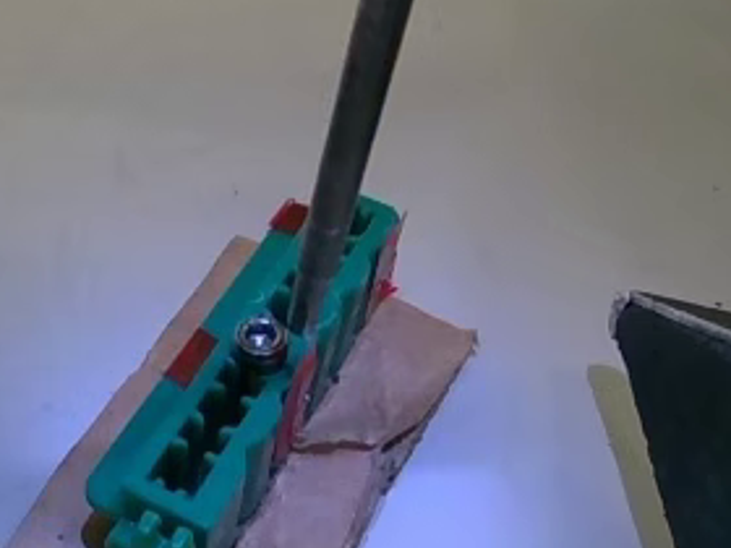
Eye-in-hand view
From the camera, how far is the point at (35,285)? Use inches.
4.4 in
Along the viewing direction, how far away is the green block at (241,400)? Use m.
0.094 m
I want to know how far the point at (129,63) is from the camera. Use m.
0.141 m
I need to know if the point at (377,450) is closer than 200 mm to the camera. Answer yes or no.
yes
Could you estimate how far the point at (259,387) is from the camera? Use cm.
9.4 cm
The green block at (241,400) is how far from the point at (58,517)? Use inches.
0.8 in
